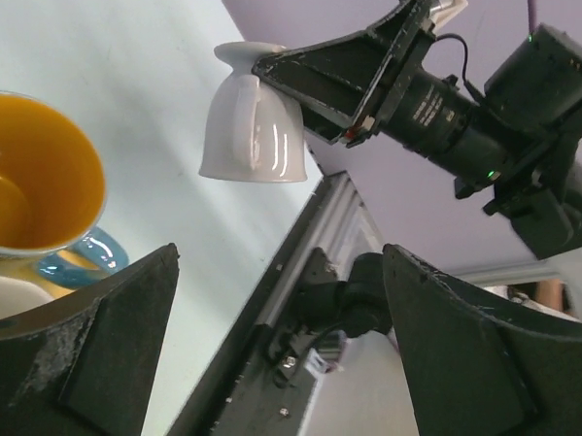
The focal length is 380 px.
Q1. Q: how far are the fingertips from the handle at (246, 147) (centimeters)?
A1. 11.6

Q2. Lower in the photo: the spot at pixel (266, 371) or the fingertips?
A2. The spot at pixel (266, 371).

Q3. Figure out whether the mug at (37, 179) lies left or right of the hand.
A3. left

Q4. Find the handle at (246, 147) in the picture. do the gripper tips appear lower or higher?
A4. Lower.

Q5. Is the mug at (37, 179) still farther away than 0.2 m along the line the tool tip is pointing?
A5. No.

